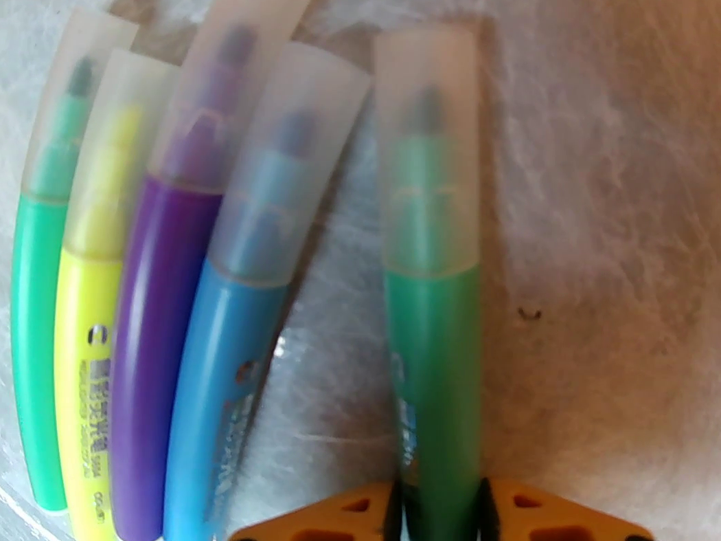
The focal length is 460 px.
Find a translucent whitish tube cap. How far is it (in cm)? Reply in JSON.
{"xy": [313, 98], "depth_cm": 6.5}
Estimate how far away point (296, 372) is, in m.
0.082
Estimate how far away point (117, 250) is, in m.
0.066
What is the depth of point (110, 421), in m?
0.072
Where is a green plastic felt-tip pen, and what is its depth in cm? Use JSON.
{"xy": [426, 67], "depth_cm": 6.6}
